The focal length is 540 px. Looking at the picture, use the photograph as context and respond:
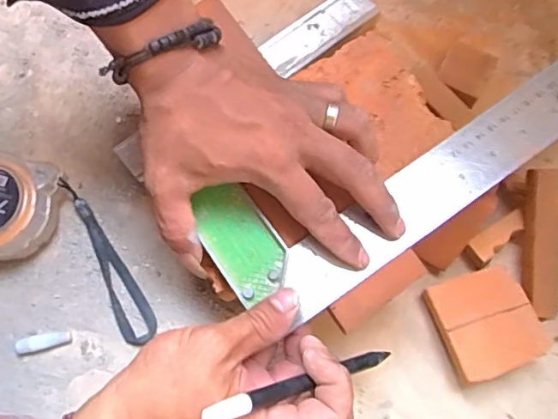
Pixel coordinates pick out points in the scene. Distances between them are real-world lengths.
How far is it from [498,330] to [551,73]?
17.1 cm

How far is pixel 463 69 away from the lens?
0.41 metres

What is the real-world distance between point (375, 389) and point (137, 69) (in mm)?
257

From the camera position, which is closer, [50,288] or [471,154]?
[471,154]

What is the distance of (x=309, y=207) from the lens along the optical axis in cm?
29.6

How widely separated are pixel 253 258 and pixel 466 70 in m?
0.23

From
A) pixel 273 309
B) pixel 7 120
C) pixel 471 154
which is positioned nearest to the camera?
pixel 273 309

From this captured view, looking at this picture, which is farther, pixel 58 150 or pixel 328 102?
pixel 58 150

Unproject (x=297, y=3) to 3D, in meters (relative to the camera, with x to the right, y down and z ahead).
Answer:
(0.015, -0.170, 0.443)

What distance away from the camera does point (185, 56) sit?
0.926 feet

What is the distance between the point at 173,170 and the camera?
297 mm

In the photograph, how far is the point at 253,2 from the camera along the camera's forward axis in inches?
17.51

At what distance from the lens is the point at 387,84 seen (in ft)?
1.21

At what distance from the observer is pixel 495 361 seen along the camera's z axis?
0.34 m

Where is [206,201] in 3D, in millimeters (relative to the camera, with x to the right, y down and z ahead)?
(-45, -5, 332)

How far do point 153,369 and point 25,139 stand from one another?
24.4 cm

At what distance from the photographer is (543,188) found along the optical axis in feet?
1.17

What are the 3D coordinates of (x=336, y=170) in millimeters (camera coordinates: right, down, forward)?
(32, -21, 295)

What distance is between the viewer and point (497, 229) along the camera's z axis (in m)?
0.38

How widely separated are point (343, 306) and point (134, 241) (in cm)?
17.1

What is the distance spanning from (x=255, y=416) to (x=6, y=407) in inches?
8.27

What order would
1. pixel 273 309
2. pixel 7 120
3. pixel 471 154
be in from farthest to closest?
pixel 7 120
pixel 471 154
pixel 273 309

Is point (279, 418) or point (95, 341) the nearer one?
point (279, 418)
